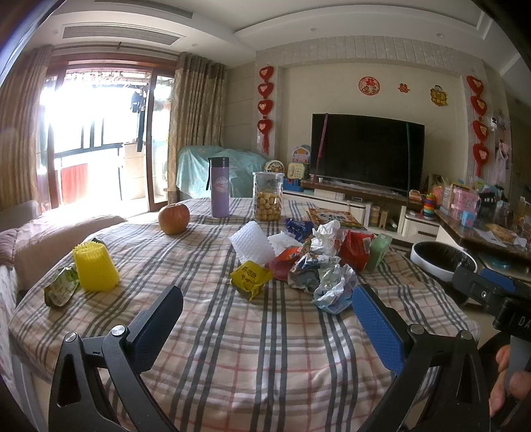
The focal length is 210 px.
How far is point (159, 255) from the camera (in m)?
0.380
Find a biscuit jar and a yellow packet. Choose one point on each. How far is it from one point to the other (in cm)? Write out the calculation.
Biscuit jar: pixel (267, 196), depth ≈ 62.5 cm
Yellow packet: pixel (251, 276), depth ≈ 29.0 cm
Offset in the image plane ≈ 16.8 cm
Depth offset = 62.5 − 29.0 = 33.5 cm
Total distance = √(offset in the image plane² + depth offset²) = √(16.8² + 33.5²) = 37.5 cm
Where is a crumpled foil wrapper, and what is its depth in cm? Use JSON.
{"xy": [334, 287], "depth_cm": 25.3}
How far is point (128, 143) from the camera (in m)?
2.732
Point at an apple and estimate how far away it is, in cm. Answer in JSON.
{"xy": [173, 218], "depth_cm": 49.7}
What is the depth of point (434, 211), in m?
1.232
